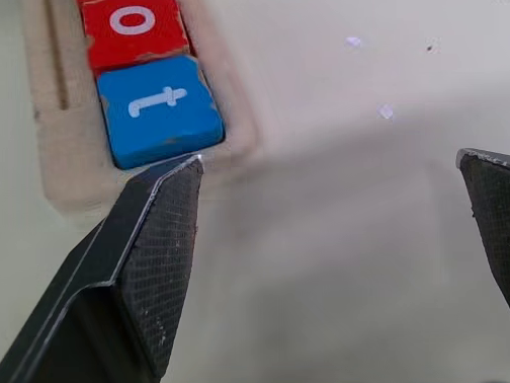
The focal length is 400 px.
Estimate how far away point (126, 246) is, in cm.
6.2
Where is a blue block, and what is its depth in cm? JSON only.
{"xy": [161, 115], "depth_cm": 11.5}
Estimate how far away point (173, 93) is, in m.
0.119
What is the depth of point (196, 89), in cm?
12.1
